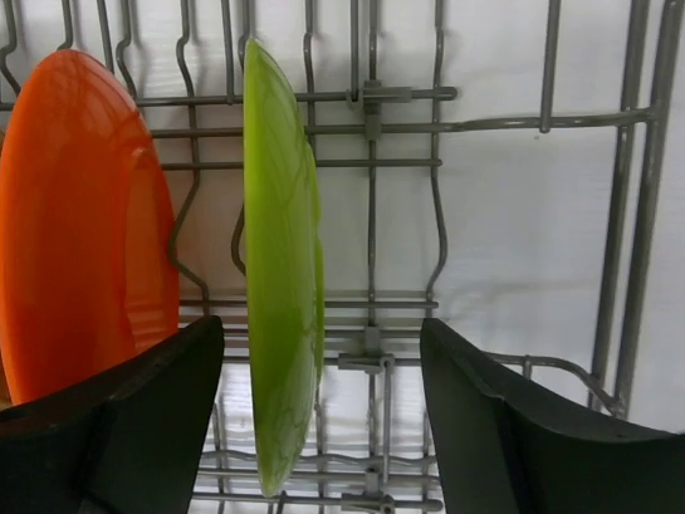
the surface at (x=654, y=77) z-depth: 221 mm
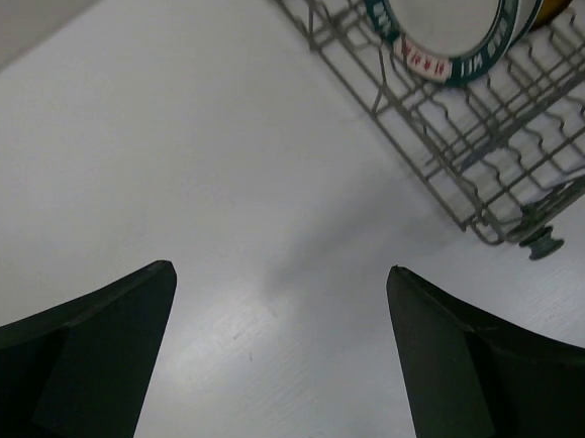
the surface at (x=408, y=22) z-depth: 405 mm
